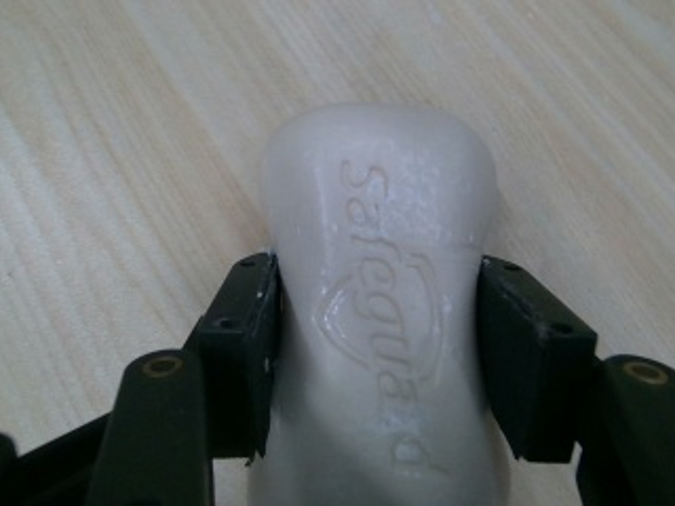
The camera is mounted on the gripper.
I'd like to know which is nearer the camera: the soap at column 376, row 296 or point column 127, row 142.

soap at column 376, row 296

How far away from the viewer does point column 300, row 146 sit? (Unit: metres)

0.079

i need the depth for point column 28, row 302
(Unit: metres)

0.108

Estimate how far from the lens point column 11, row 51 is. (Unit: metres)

0.118

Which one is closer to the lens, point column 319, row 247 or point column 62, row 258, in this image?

point column 319, row 247

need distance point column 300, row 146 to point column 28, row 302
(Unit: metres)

0.080

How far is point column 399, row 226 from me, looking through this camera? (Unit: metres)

0.076

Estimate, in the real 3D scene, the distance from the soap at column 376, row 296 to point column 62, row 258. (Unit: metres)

0.082

